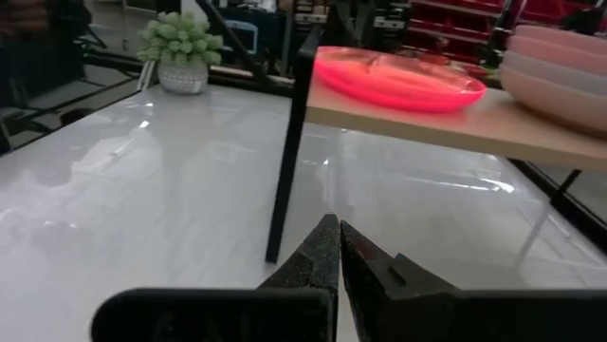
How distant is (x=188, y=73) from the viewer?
1.853 ft

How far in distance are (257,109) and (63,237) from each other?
0.401 m

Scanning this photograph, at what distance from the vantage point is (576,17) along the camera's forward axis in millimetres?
3354

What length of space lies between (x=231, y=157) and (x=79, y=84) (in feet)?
1.267

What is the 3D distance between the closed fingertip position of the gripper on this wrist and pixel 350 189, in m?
0.292

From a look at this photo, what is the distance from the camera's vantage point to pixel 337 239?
0.084 meters

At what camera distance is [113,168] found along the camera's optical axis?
1.148 ft

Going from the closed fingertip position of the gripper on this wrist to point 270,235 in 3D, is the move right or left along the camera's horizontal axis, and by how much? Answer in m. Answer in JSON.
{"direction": "left", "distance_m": 0.037}

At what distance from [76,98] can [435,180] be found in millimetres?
593

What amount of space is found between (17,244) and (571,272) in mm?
517

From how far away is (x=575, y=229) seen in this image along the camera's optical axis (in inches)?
15.64

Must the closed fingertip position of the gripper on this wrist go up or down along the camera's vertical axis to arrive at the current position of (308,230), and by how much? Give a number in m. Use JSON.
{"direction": "down", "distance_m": 0.039}

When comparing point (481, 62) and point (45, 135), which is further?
point (481, 62)

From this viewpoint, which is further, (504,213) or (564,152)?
(504,213)

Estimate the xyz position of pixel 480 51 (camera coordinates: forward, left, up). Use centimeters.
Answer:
(357.4, -206.7, 142.4)

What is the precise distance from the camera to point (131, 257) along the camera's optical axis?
0.815ft

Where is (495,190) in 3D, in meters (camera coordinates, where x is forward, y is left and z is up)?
(0.457, -0.286, -0.025)

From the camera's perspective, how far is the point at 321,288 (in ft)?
0.192

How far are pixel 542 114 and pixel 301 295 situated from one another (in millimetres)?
313

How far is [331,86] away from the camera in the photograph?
0.239 m

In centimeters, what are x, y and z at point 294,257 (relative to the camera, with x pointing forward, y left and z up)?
(7.3, 0.2, -2.0)

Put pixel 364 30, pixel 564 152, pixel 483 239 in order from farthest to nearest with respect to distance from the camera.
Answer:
pixel 364 30 → pixel 483 239 → pixel 564 152

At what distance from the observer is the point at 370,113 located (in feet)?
0.660

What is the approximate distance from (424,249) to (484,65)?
3432 millimetres

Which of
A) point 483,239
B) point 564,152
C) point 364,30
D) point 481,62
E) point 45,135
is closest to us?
point 564,152

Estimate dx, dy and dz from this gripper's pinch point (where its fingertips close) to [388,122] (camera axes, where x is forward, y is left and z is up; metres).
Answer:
(0.088, -0.044, 0.052)

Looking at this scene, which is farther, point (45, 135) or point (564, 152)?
point (45, 135)
